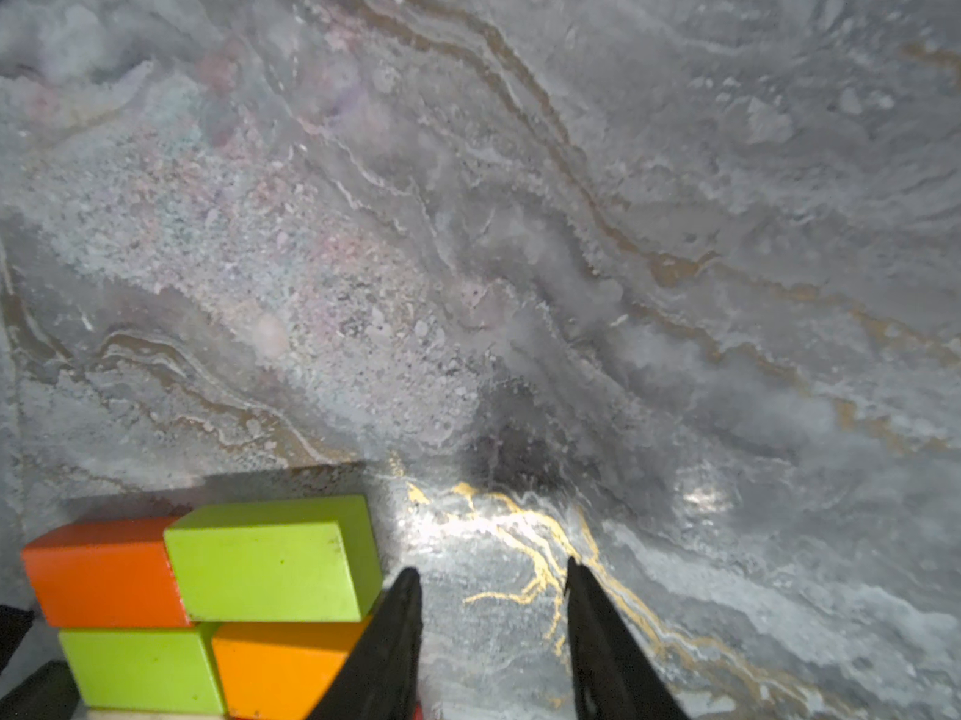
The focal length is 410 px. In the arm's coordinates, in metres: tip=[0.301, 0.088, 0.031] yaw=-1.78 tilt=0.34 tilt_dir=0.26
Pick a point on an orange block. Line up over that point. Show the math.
Orange block: at (98, 568)
Where the gripper would land: (513, 533)
Error right in the image: about -0.130 m
Error up in the image: about -0.018 m
Image right, in the arm's axes = (cos(yaw), sin(yaw)) = (cos(-1.78), sin(-1.78)) = (-0.208, -0.978)
Image up, in the arm's axes = (-sin(yaw), cos(yaw)) = (0.978, -0.208)
Move = error right * image right + error up * image up = -0.130 * (-0.208, -0.978) + (-0.018) * (0.978, -0.208) = (0.009, 0.131) m
Target = tip + move = (0.301, 0.088) + (0.009, 0.131) = (0.310, 0.219) m
Distance to move = sqrt(0.009^2 + 0.131^2) = 0.131 m
Lined up before the move (within 0.02 m)? 0.131 >= 0.02, so no
